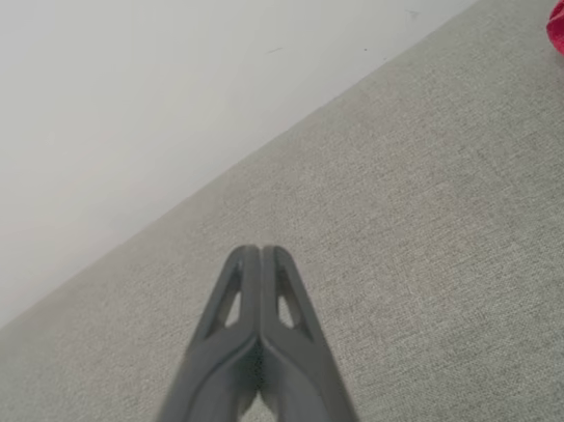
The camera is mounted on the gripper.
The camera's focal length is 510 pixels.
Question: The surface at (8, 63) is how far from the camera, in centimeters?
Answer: 49.4

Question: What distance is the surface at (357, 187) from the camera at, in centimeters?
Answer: 30.9

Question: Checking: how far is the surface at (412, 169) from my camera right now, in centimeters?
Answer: 29.1

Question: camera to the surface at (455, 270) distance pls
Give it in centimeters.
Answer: 23.0

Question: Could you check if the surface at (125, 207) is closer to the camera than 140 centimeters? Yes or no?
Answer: Yes

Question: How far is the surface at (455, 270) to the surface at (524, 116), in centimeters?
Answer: 9.7

